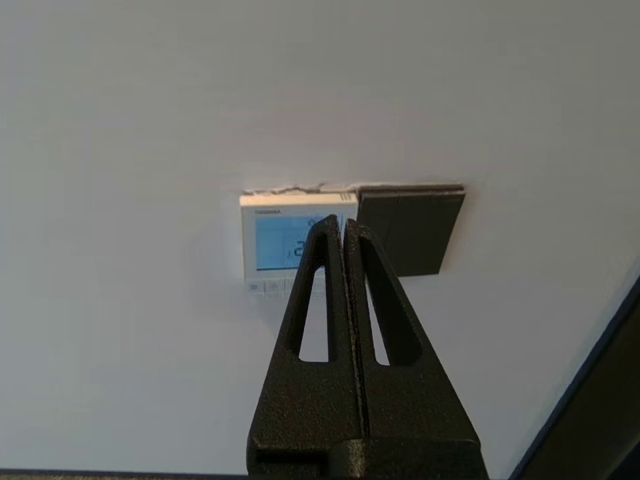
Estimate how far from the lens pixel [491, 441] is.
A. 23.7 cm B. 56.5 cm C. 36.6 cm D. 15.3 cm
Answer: B
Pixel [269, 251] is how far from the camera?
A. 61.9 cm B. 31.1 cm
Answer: B
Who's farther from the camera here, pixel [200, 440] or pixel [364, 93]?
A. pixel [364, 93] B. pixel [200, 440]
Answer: B
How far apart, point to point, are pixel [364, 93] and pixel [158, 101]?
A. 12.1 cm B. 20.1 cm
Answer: A
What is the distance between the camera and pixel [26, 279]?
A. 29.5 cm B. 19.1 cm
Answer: A
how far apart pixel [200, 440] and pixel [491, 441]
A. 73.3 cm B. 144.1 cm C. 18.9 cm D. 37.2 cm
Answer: D
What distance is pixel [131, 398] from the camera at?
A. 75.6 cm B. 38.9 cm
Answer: B
